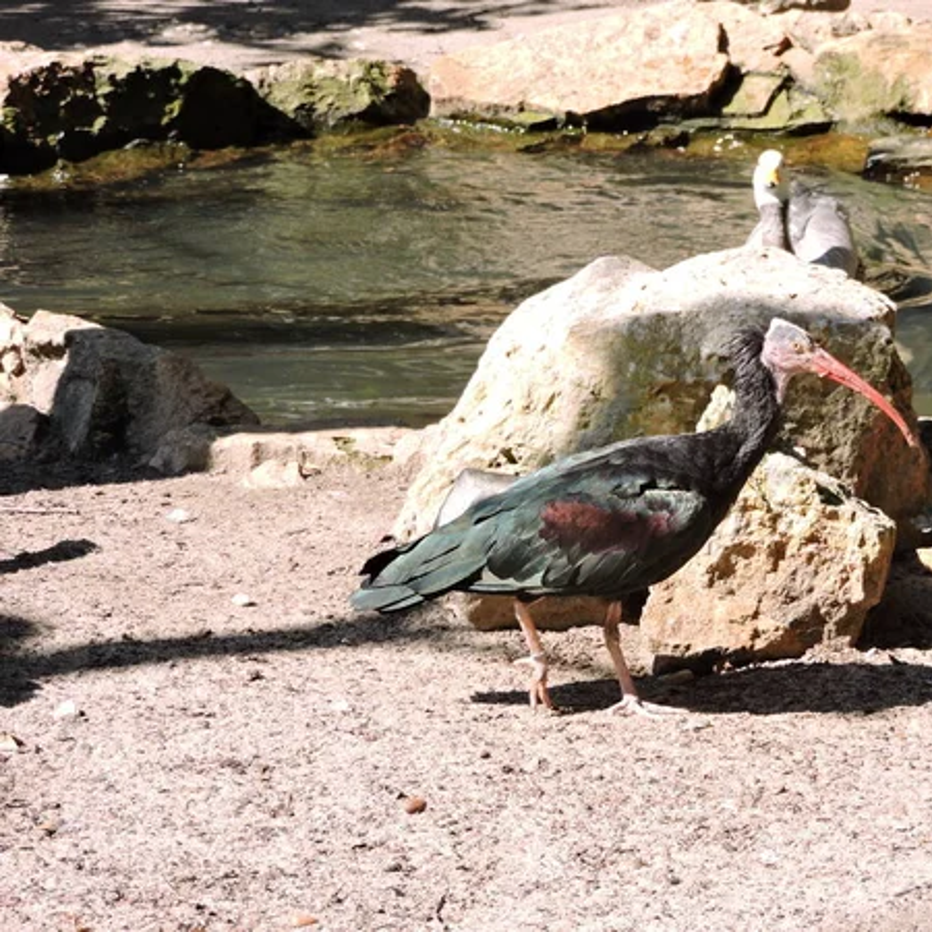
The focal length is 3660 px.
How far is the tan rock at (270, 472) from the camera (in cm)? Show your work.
Endpoints: (242, 478), (305, 478)
Physical size ≈ 23.3 cm
Size in the image = 305 − 242 = 63 px
Distance = focal length × physical size ÷ size in the image = 3660 × 23.3 ÷ 63 = 1353.6 cm
